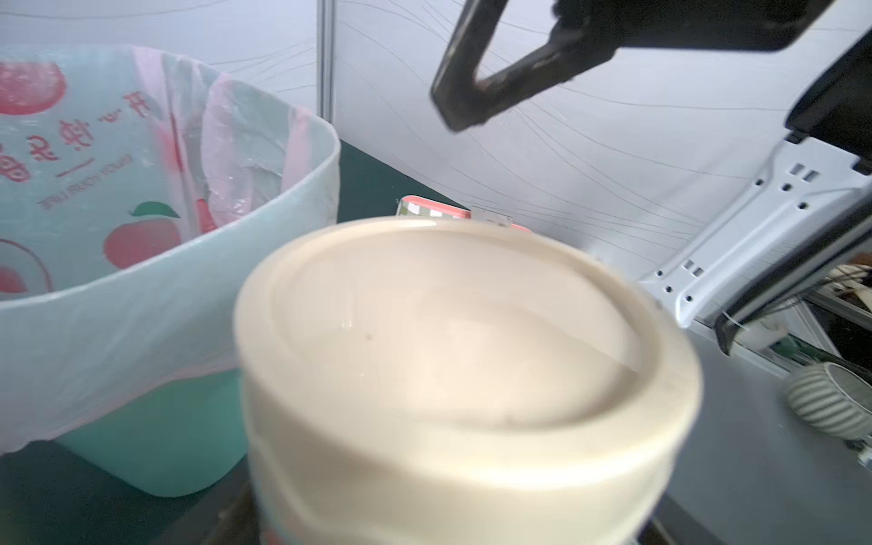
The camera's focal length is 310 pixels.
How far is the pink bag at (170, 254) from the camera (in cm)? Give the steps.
Actual span ≈ 32.7 cm
Opposite edges: (170, 53), (170, 494)
Span in the image = 494 - 53 = 441 px
Depth = focal length × actual span / span in the image = 310 × 32.7 / 441 = 23.0 cm
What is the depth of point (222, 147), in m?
0.25
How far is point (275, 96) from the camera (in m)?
0.24
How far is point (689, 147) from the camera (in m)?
0.51
